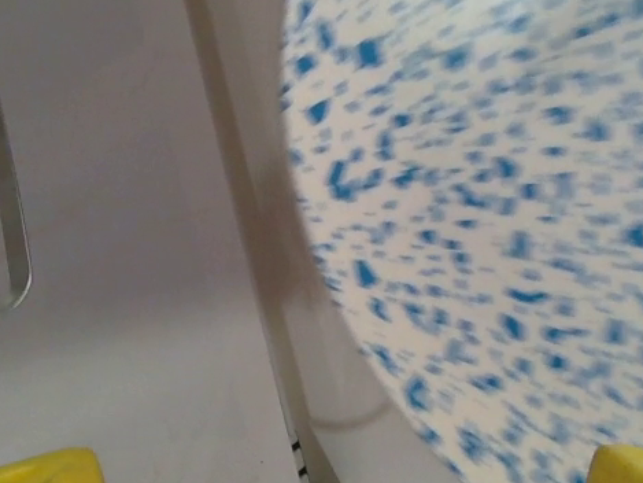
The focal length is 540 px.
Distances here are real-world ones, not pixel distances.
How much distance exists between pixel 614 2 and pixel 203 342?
0.41 metres

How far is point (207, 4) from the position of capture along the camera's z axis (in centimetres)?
66.1

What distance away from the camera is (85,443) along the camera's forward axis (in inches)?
13.91

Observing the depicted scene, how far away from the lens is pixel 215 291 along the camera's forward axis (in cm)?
51.1

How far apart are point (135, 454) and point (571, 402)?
336 mm

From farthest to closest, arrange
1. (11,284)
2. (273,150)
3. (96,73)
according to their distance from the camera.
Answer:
(273,150)
(96,73)
(11,284)

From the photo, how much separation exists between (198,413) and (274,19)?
1.429 feet

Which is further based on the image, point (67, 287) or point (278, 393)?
point (278, 393)

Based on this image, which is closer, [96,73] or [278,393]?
[96,73]

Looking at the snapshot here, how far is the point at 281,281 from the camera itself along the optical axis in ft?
2.10

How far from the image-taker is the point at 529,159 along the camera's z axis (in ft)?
0.46

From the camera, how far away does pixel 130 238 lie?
0.44m

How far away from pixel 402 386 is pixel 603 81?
3.87 inches

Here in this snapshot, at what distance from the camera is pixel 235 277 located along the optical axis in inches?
21.37

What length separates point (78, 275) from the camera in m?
0.39

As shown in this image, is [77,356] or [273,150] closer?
[77,356]

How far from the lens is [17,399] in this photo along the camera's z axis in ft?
1.06

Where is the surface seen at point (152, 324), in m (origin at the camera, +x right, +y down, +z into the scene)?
(-0.135, 0.067, 0.433)

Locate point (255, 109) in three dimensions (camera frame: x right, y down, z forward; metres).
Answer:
(-0.076, -0.154, 0.642)

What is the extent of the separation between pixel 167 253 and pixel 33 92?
15.7cm

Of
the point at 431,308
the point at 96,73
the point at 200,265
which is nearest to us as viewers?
the point at 431,308

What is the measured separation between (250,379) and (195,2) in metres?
0.43

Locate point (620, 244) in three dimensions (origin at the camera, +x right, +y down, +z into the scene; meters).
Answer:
(0.084, 0.001, 0.149)
